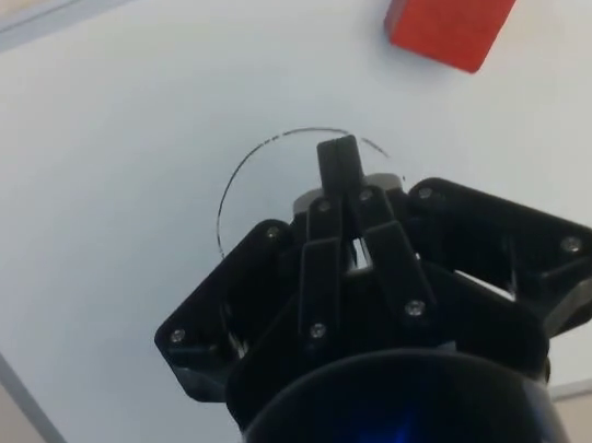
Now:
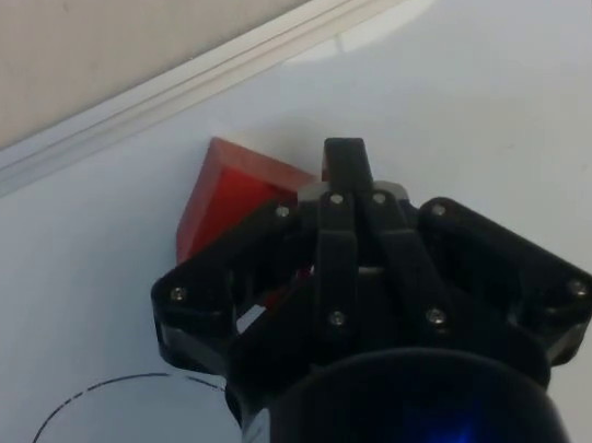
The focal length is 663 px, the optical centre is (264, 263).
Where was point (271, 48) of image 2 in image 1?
out of view
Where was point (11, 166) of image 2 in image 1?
out of view
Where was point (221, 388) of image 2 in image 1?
[386, 154]
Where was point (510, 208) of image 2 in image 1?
out of view
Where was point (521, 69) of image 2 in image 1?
out of view
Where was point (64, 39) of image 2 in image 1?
out of view
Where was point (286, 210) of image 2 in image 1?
moved
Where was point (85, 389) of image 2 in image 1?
[280, 136]
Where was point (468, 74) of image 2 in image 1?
out of view
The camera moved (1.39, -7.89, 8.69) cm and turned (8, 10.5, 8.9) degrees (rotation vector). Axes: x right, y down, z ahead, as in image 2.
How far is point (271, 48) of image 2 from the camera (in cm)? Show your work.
Match in image 1: out of view, so can't triangulate
Estimated depth ≈ 27.2 cm
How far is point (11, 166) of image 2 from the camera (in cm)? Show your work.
Match in image 1: out of view, so can't triangulate
Estimated depth ≈ 27.9 cm
